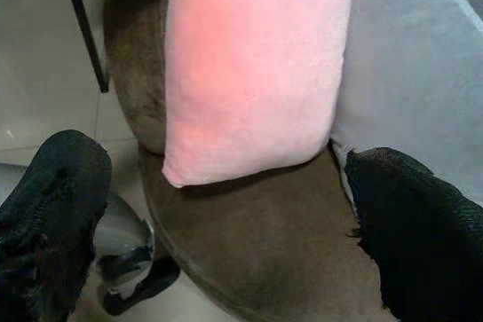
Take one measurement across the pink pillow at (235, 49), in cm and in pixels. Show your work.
True span ≈ 20.7 cm
Opposite edges: (166, 44), (342, 57)
Span in pixels = √((342 - 166)² + (57 - 44)²) = 176 px
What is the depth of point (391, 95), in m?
0.422
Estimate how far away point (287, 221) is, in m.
0.498
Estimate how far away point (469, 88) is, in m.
0.371
